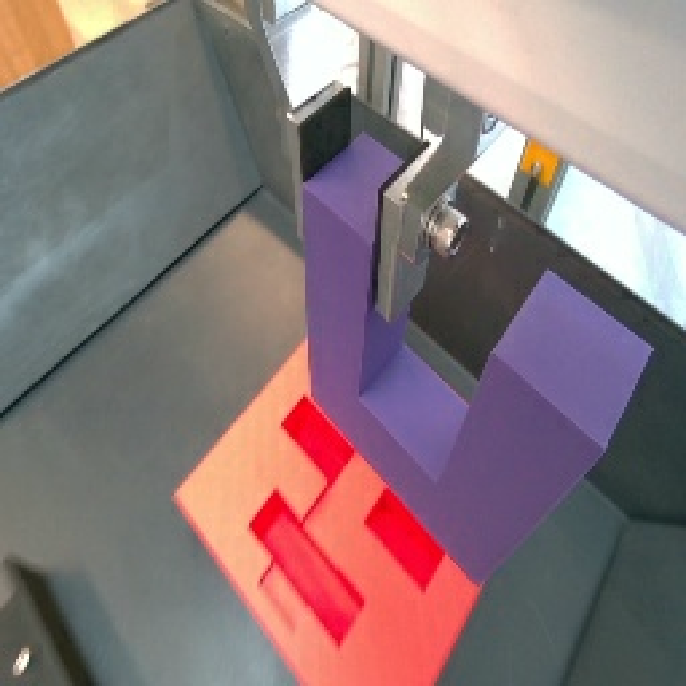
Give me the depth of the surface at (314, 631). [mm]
316 mm.
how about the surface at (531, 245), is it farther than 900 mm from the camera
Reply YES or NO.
NO.
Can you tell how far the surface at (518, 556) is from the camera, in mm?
391 mm.
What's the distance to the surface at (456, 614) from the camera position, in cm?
32.0 cm.
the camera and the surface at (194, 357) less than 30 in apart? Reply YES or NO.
YES.
